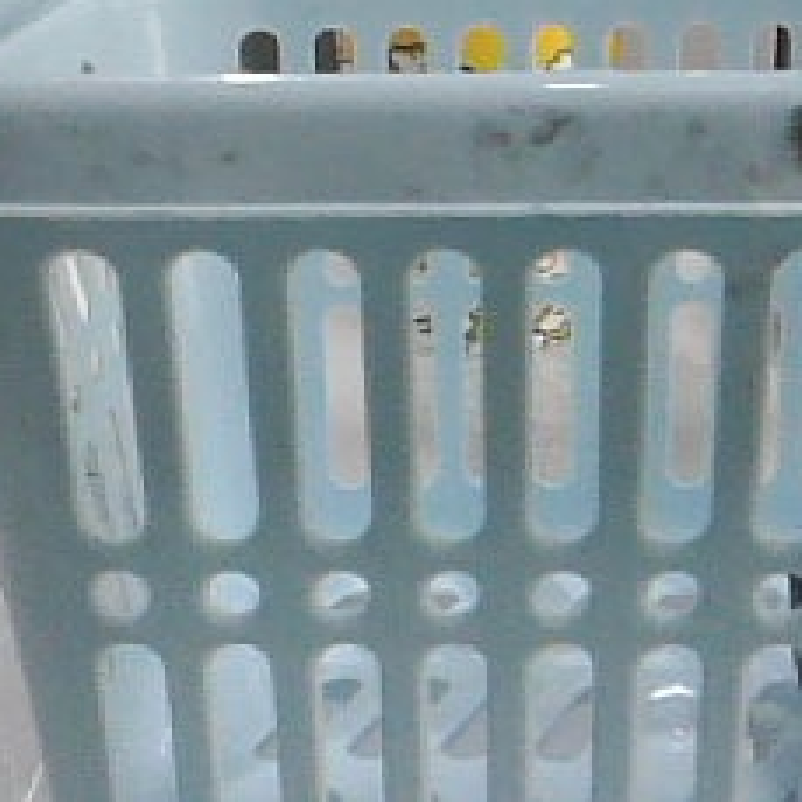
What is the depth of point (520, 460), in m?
0.28
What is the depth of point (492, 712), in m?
0.31
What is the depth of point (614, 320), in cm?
27.3
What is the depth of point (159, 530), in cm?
29.1
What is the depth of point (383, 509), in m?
0.29
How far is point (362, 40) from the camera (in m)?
0.45
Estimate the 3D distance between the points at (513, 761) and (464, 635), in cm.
2.9
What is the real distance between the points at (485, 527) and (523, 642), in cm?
2.4
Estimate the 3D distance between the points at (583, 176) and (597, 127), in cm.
0.7
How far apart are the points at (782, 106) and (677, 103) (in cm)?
1.5
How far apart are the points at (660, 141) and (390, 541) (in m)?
0.09
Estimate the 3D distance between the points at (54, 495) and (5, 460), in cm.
1.1
